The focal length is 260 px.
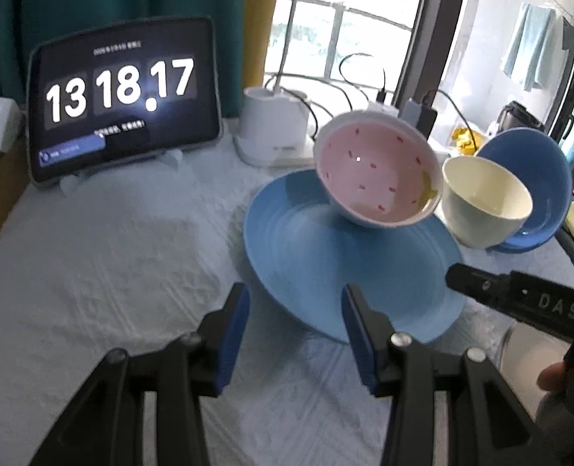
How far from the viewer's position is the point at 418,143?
21.8cm

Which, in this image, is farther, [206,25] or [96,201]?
[206,25]

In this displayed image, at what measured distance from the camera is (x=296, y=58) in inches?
62.33

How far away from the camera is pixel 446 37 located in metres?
0.340

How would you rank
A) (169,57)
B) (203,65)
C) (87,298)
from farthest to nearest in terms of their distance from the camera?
(203,65) → (169,57) → (87,298)

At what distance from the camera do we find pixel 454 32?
0.330 meters

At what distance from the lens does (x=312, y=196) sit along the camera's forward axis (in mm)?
252

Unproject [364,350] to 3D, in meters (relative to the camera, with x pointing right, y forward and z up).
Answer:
(0.025, 0.077, -0.039)

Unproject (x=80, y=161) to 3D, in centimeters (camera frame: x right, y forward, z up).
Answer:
(-22.8, 21.1, 7.6)

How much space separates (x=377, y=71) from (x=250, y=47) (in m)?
1.987

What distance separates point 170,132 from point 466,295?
0.314m

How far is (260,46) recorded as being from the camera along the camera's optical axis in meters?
0.278

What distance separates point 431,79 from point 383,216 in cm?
42.0

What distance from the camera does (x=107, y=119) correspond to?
0.216 meters

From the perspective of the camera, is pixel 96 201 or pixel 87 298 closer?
pixel 87 298

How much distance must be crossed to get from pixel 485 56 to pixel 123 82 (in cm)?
263.3

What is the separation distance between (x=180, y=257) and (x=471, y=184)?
0.328 meters

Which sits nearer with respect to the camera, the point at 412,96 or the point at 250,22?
the point at 250,22

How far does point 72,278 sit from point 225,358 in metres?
0.163

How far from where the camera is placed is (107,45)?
183mm

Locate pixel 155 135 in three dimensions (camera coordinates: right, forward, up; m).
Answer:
(-0.148, 0.251, 0.108)

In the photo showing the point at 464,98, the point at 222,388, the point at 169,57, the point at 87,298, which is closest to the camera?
the point at 222,388

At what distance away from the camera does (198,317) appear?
0.155m
